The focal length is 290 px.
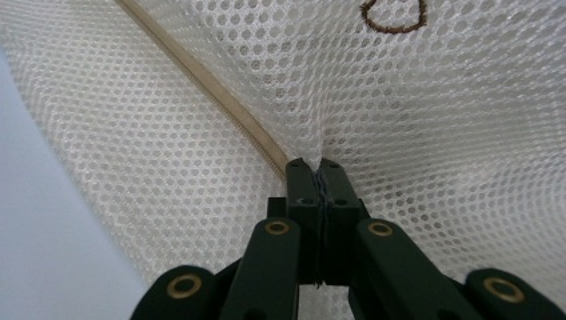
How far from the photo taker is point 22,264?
0.12 meters

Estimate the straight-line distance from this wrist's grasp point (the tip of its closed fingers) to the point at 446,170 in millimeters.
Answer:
56

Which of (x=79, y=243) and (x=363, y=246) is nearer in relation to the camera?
(x=363, y=246)

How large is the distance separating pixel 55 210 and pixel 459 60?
6.67 inches

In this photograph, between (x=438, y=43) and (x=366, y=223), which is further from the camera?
(x=438, y=43)

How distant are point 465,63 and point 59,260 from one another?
6.59 inches

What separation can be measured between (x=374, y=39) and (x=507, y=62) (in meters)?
0.05

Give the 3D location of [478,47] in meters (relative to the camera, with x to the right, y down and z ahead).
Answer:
(0.073, -0.042, 0.108)

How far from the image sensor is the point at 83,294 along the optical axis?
0.372 feet

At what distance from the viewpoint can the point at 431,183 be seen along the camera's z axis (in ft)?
0.38

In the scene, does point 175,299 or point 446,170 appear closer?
point 175,299

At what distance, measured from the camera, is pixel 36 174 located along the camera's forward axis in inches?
5.07

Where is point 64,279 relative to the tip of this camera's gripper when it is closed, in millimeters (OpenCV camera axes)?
(-95, 41, 2)

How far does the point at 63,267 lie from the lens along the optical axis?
0.12 m

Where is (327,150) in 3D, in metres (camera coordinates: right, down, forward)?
(0.017, -0.004, 0.107)

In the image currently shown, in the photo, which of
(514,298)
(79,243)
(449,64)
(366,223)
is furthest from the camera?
(79,243)

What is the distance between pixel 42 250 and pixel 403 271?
0.14 meters

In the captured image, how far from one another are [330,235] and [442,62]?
71 millimetres

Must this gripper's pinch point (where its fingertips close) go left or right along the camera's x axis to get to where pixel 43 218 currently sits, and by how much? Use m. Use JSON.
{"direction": "left", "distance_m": 0.110}

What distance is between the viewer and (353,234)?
0.07 m

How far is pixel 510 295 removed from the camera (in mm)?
51

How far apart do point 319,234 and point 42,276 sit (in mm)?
115

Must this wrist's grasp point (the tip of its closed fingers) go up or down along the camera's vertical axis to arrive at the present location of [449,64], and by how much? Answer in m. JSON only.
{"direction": "up", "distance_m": 0.037}

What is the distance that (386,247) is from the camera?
0.204ft

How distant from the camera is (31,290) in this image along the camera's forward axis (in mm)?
113

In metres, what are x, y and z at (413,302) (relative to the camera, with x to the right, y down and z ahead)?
(0.022, 0.024, 0.048)

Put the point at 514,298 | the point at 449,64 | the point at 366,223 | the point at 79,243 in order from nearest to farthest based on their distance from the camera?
the point at 514,298
the point at 366,223
the point at 449,64
the point at 79,243
